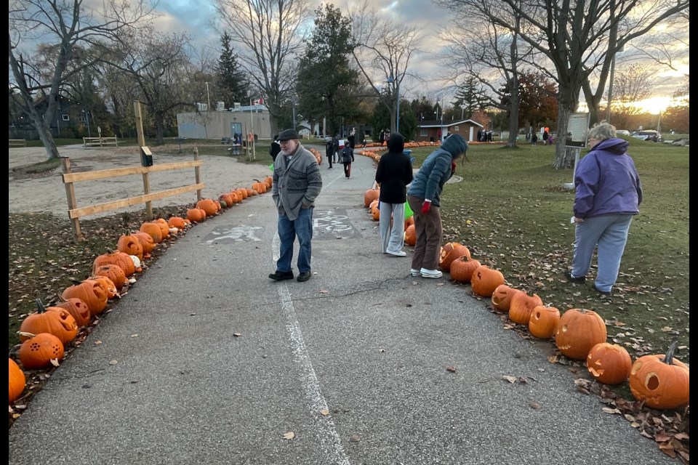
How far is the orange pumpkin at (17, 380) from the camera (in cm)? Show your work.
Endpoints: (10, 357), (9, 403)
True span ~ 35.2 cm
Apparent span = sqrt((10 - 9)**2 + (403 - 357)**2) = 46 px
Focal length ~ 420 px
Depth = focal length * true span / apparent span = 420 * 35.2 / 46 = 321.4 cm
